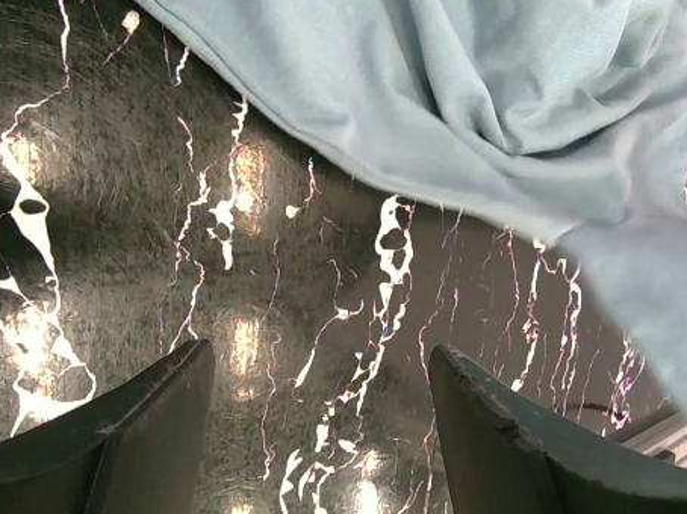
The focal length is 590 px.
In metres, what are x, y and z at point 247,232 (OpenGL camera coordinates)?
(-0.037, 0.009, -0.229)

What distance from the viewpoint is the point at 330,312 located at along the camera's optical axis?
0.869 feet

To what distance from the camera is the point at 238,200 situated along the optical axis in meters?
0.224

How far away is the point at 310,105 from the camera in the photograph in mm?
224

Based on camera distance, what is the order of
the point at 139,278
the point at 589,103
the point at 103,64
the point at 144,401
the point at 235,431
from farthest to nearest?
the point at 589,103 → the point at 235,431 → the point at 139,278 → the point at 103,64 → the point at 144,401

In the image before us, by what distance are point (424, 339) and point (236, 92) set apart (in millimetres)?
164

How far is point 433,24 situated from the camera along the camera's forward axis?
0.250 metres

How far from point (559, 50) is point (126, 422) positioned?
10.14 inches

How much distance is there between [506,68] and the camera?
0.918 ft

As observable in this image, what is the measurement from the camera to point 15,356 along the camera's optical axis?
18.3 centimetres

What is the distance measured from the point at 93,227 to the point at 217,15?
0.083 metres

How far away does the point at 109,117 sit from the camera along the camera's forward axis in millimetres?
188

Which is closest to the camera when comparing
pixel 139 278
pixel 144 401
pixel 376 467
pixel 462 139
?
pixel 144 401

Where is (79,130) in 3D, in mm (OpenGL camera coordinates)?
(-82, 39, -182)

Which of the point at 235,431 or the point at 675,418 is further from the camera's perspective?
the point at 675,418

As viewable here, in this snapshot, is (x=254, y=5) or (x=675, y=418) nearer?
(x=254, y=5)

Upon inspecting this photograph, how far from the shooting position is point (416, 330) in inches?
12.06

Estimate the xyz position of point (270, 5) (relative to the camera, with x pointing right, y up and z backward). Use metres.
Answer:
(-0.027, 0.090, -0.215)

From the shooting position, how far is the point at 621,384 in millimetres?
492

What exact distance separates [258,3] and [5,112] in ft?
0.306

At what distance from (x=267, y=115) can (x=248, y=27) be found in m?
0.031

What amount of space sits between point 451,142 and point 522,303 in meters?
0.143

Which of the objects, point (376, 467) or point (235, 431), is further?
point (376, 467)
